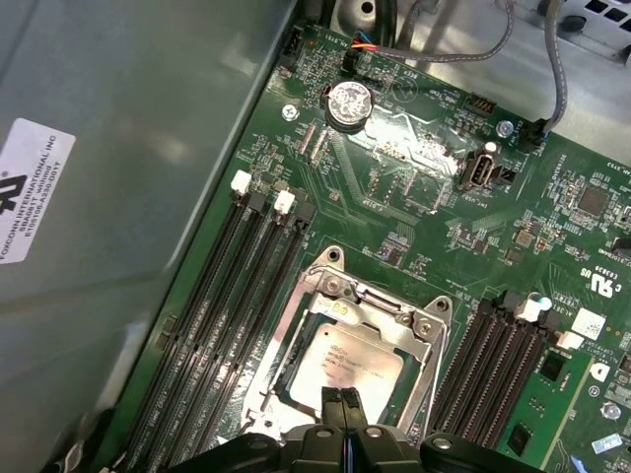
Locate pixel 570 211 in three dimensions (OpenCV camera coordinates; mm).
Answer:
(120, -14, 181)

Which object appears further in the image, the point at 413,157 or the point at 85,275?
the point at 413,157

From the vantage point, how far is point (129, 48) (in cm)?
8.7

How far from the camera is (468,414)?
178 mm

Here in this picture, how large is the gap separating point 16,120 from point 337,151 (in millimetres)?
132

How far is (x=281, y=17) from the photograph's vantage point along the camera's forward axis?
0.562 feet

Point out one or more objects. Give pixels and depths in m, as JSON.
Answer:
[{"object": "dull-metal square cpu cover", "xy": [423, 340], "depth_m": 0.176}, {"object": "pale silver-grey square cpu", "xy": [350, 364], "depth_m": 0.174}]

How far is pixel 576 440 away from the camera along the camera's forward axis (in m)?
0.18

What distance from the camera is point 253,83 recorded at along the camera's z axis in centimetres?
17.6

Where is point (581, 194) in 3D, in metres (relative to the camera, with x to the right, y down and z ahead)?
(0.125, -0.022, 0.181)

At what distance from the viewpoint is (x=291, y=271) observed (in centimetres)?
18.2

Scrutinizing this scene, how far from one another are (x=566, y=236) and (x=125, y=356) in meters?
0.21

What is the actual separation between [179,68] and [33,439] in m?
0.14

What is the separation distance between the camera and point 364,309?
0.578 feet

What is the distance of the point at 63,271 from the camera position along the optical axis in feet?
0.33

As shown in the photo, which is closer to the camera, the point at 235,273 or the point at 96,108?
the point at 96,108

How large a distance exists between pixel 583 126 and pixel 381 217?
11.5 centimetres
